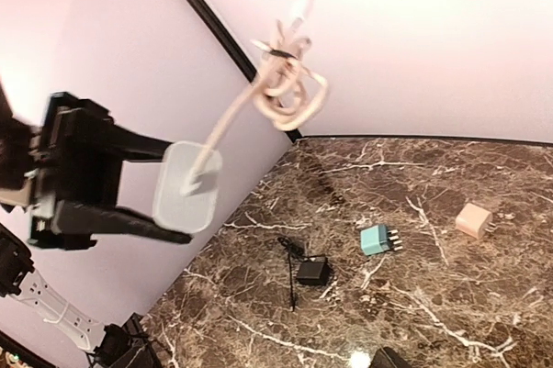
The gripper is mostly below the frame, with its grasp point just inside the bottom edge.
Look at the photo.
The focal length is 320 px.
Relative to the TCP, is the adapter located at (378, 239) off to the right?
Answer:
yes
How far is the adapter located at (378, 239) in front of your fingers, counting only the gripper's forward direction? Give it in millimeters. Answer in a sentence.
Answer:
Projected onto the approach axis, the distance from the fingertips to the adapter located at (378, 239) comes to 344 millimetres.
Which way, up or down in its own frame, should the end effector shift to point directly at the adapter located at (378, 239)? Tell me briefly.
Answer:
Move down.
